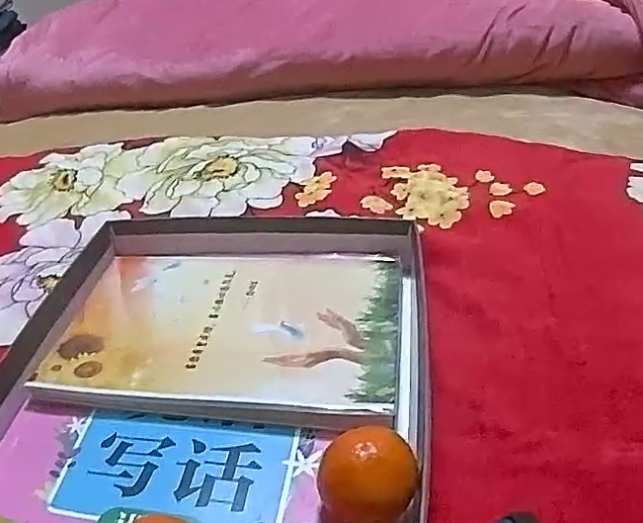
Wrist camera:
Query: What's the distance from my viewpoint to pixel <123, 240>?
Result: About 0.44 m
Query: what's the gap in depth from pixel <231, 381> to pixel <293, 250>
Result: About 0.11 m
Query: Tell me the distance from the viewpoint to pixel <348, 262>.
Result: About 0.40 m
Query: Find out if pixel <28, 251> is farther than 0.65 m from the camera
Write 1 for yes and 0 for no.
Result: 0
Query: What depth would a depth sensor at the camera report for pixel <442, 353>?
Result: About 0.33 m
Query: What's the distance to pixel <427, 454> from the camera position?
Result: About 0.24 m
